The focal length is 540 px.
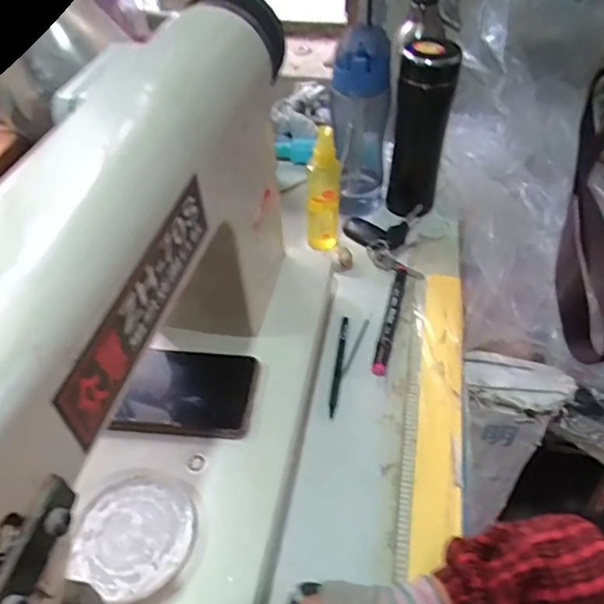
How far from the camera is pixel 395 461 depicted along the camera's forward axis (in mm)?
478

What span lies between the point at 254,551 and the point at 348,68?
0.493 metres

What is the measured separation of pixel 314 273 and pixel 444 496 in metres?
0.248

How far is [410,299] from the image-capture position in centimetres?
61.7

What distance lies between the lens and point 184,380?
1.518 ft

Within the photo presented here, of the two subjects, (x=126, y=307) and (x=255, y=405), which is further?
(x=255, y=405)

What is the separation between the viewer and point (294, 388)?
46.8cm

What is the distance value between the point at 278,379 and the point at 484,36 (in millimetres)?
511

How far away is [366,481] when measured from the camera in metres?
0.466

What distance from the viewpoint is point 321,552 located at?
428 millimetres

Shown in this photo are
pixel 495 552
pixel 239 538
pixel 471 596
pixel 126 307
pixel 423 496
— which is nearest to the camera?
pixel 126 307

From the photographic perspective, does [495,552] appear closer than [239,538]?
Yes

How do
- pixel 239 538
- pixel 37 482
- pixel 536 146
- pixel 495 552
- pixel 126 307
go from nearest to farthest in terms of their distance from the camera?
pixel 37 482
pixel 126 307
pixel 495 552
pixel 239 538
pixel 536 146

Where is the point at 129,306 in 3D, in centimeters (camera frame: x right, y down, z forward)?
(-8.6, 0.2, 26.7)

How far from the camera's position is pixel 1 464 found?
190 mm

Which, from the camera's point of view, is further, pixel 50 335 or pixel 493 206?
pixel 493 206

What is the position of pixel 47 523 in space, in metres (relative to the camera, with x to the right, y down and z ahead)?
(-0.101, 0.088, 0.214)

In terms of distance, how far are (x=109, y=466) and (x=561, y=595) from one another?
12.65 inches

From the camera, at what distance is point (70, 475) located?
233mm

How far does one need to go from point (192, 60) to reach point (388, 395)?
34.1 centimetres

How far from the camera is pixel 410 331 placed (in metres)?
0.581

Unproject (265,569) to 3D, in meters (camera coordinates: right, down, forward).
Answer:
(-0.025, 0.184, 0.370)

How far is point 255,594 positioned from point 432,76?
0.531 meters
